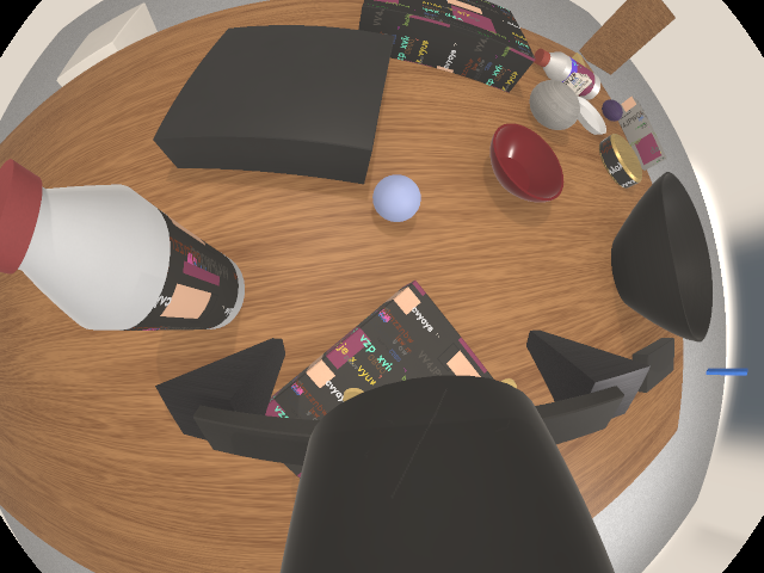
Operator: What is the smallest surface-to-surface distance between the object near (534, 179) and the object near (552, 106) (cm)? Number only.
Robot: 6.0
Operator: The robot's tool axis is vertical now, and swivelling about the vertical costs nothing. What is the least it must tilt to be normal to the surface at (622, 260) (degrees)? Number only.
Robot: 61
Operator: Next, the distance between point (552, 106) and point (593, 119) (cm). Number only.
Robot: 19.2
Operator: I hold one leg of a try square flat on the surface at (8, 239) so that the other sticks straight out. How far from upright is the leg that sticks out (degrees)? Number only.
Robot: 90
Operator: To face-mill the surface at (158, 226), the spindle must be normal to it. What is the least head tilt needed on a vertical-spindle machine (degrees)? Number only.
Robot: 90
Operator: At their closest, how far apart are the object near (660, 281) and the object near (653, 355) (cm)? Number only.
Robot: 4.1
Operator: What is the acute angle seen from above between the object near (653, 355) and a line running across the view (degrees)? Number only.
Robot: 6
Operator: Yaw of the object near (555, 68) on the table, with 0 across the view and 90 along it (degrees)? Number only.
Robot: 4
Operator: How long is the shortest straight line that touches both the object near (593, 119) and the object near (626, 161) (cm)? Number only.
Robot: 0.8
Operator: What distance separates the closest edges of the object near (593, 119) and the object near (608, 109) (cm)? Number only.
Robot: 3.9
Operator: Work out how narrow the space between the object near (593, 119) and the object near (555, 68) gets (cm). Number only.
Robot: 0.8
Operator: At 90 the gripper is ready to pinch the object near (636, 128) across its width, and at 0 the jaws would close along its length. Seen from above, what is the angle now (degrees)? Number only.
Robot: 86
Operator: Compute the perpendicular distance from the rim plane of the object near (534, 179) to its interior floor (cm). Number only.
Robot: 3.2
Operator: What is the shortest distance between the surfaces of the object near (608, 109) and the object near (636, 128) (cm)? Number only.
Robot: 3.6
